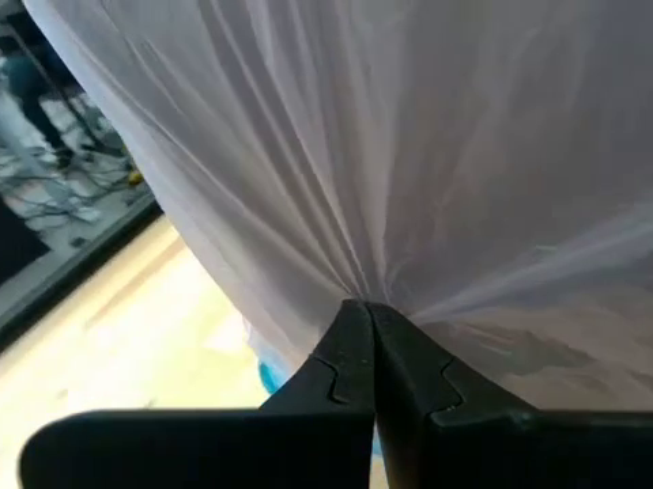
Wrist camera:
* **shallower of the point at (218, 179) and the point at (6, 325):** The point at (218, 179).
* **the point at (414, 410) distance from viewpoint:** 0.065 meters.
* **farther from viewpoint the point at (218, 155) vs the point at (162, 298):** The point at (162, 298).
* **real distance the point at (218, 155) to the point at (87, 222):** 2.596 meters.
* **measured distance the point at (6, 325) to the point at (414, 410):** 0.425 meters.
